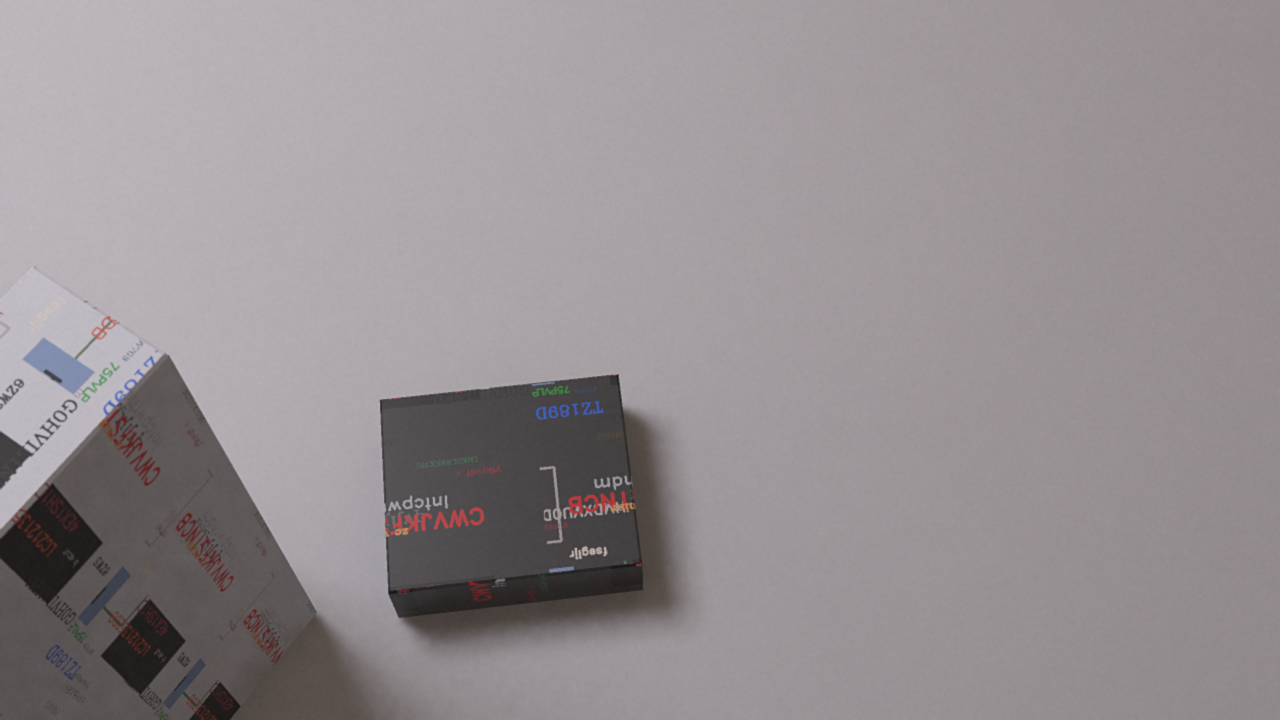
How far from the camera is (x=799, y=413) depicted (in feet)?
1.715

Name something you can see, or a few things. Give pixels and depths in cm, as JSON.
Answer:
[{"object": "box", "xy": [508, 496], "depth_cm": 48.4}]

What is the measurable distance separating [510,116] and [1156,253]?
0.779 ft

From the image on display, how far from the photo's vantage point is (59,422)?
0.332 m

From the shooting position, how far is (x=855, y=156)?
57.1 centimetres

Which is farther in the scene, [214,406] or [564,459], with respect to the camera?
[214,406]

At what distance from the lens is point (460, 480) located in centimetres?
48.7

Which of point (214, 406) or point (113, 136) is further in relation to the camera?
point (113, 136)

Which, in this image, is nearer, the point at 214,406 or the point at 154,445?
the point at 154,445

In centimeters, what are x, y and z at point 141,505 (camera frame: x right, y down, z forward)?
(-11.5, 3.4, 36.3)

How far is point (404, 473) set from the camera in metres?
0.488

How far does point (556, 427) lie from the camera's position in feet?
1.624

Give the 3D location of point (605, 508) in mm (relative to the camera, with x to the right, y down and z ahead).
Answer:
(-11, 46, 482)

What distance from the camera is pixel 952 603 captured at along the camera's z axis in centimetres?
49.1

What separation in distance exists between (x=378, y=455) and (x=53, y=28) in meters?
0.228

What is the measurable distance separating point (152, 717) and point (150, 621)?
0.044 metres

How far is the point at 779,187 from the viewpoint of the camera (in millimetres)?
565

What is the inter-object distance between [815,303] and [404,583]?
0.173 m
